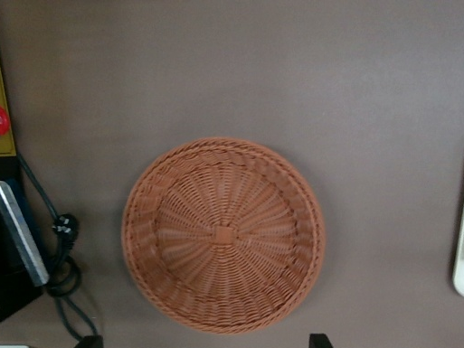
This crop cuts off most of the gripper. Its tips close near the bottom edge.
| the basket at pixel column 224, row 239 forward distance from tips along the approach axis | 39 cm |
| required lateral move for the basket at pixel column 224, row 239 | Left |
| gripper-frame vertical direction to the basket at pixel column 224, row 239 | Down |
